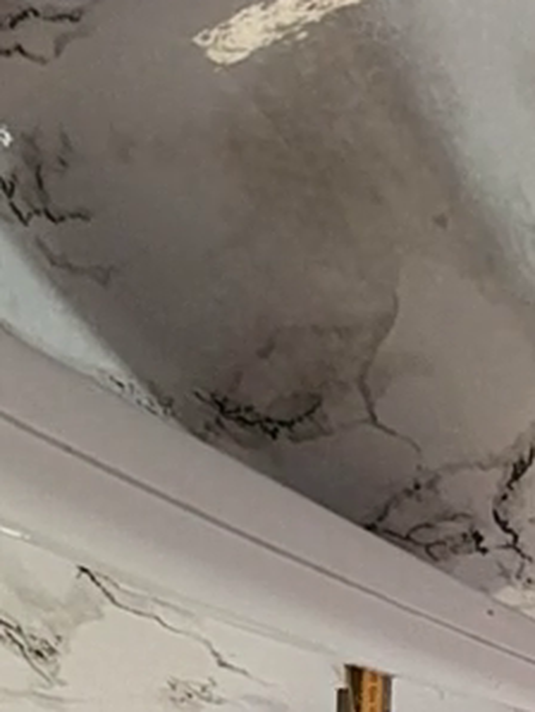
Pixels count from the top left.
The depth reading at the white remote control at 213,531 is 83mm.
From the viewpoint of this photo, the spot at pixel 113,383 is 143mm away.
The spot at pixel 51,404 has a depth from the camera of 73mm.
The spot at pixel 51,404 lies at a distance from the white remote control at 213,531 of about 22mm.
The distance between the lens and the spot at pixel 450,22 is 104mm.
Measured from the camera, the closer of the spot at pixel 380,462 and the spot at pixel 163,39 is the spot at pixel 163,39.
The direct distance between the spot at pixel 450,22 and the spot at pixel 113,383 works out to 83mm.
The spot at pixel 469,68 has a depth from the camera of 107mm.
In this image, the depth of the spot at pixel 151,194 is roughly 123mm.
